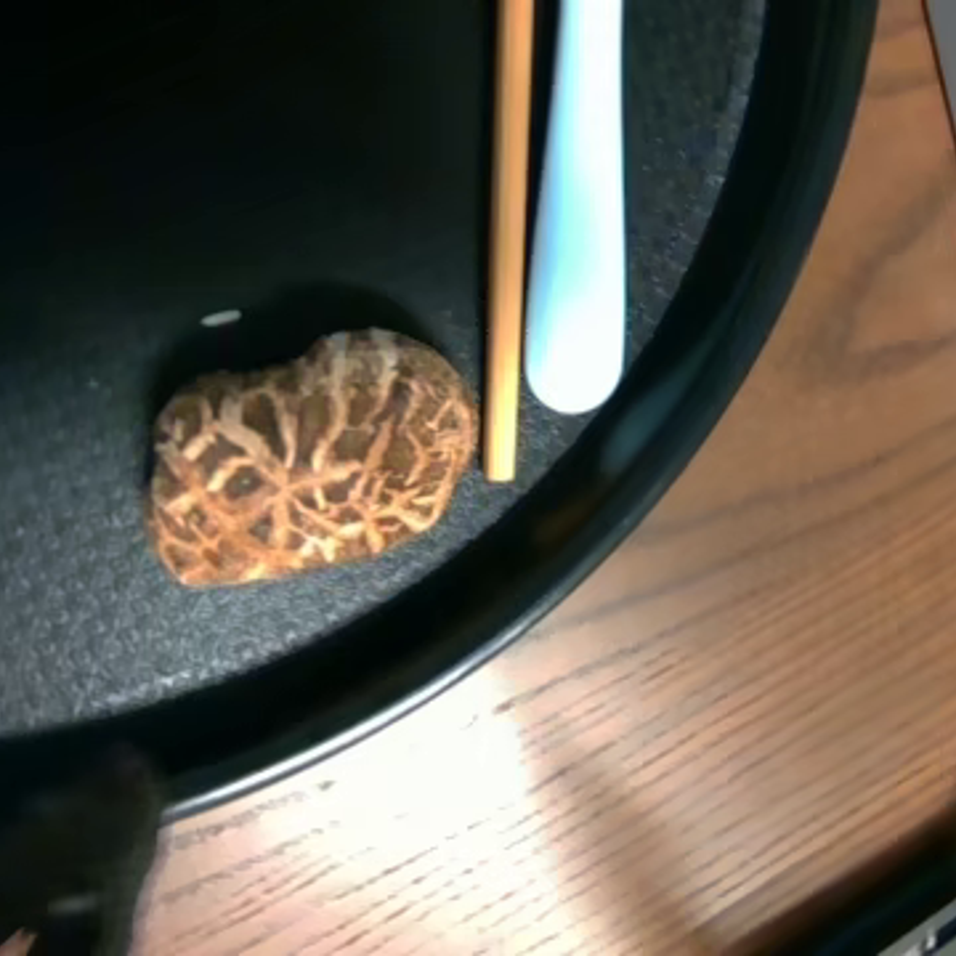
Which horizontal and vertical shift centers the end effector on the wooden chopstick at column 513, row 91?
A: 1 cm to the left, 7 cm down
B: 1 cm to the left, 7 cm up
B
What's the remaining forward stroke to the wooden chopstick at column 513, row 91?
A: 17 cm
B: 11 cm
B
